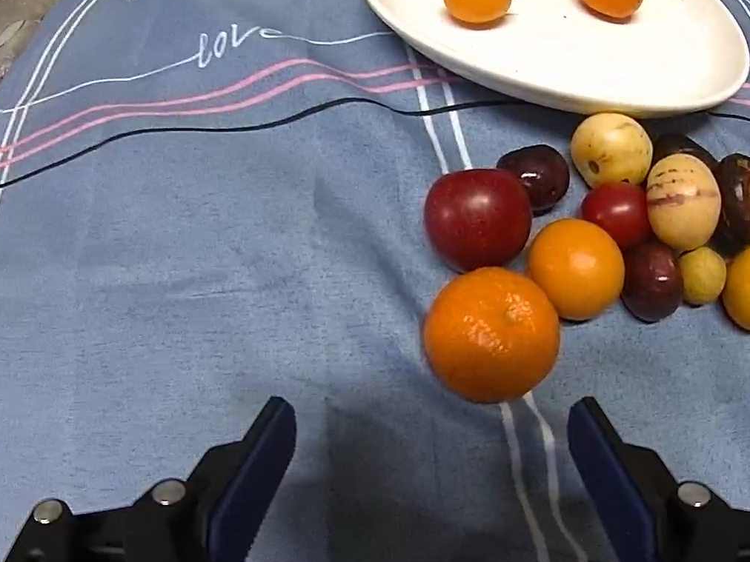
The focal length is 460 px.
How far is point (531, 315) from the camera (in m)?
0.142
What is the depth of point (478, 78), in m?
0.196
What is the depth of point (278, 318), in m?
0.174
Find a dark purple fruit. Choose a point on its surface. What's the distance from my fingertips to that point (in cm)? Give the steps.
Where the fingertips would meet: pixel (428, 400), depth ≈ 13.1 cm
Dark purple fruit: pixel (539, 165), depth ≈ 18.4 cm
Forward = object depth - fingertip depth = 18.4 - 13.1 = 5.3 cm
Right of the fingertips ≈ 4.7 cm
Down from the fingertips ≈ -8.4 cm
Distance = √(forward² + right² + down²) = √(5.3² + 4.7² + (-8.4)²) = 11.0 cm
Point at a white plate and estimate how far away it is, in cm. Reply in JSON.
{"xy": [679, 58], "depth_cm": 24.0}
